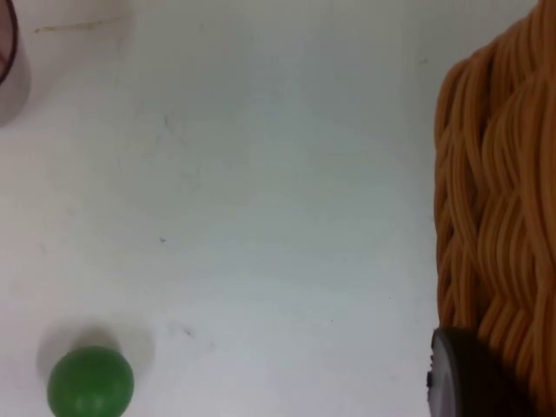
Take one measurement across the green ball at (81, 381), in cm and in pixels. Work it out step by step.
Actual size ≈ 4.3 cm
Opposite edges: (49, 381), (133, 381)
Apparent size = 133 − 49 = 84 px
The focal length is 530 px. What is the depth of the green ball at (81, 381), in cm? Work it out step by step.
Distance = focal length × actual size / apparent size = 530 × 4.3 / 84 = 27.1 cm
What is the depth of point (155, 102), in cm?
32.0
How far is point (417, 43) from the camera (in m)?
0.381
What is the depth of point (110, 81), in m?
0.311
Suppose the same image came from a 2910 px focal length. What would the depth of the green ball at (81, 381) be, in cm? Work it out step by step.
Distance = focal length × actual size / apparent size = 2910 × 4.3 / 84 = 149.0 cm
